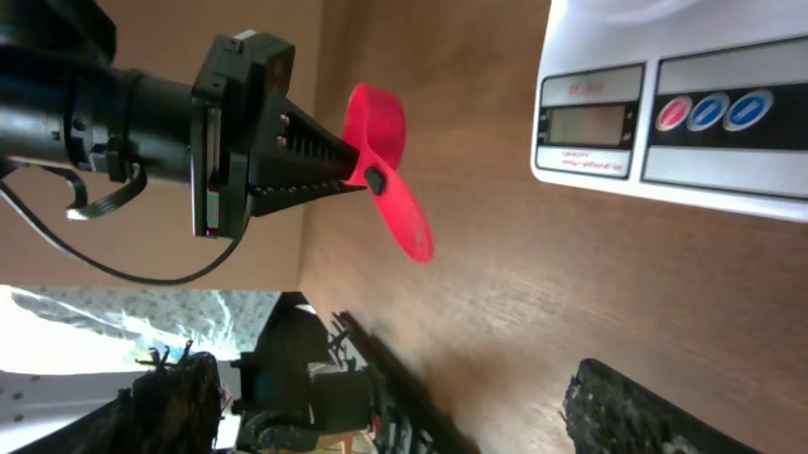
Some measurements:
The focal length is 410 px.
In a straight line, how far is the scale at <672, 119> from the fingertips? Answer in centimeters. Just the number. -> 17.1
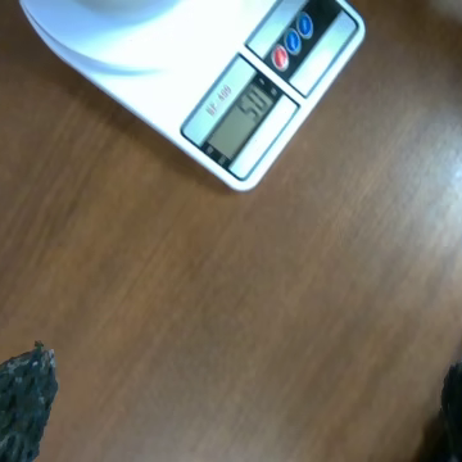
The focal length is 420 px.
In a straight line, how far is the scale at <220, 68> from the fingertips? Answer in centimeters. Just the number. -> 23.1
